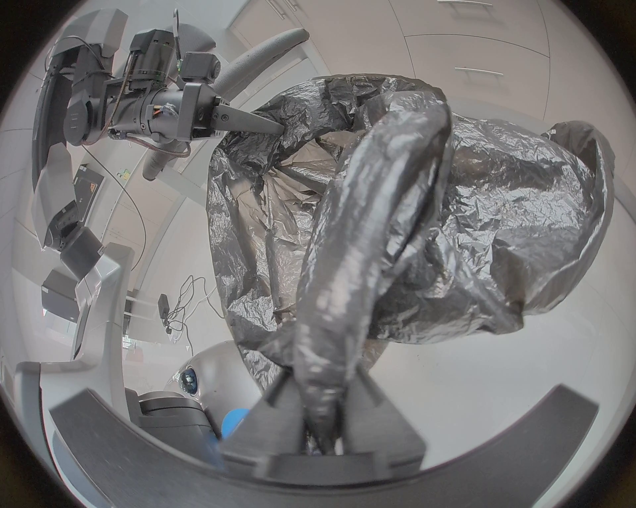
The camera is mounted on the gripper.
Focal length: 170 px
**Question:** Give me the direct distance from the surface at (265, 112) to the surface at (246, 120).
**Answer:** 24 millimeters

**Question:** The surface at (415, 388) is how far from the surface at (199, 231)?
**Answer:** 1440 millimeters

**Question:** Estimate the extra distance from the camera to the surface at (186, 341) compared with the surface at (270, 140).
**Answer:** 526 millimeters

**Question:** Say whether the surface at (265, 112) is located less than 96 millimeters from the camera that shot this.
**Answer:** No

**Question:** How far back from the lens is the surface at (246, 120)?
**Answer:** 136 millimeters

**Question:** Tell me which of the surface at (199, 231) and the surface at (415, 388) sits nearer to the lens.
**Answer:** The surface at (415, 388)

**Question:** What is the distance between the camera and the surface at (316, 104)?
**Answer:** 135 millimeters

